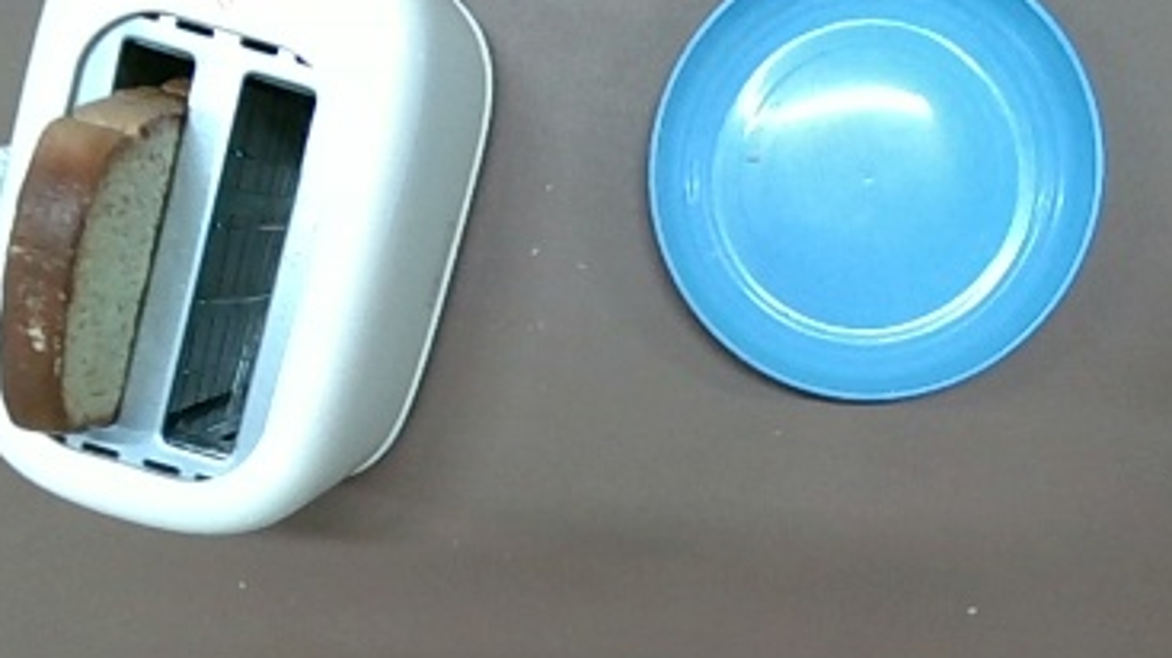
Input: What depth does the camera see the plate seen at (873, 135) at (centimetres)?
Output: Roughly 55.4 cm.
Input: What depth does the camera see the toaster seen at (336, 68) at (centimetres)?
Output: Roughly 40.4 cm.
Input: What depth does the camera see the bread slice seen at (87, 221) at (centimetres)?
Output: Roughly 35.5 cm.
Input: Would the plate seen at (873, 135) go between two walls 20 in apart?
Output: yep
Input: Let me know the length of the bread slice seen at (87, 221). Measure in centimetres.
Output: 10.6 cm.
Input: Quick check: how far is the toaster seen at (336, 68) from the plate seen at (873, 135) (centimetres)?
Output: They're about 25.4 cm apart.
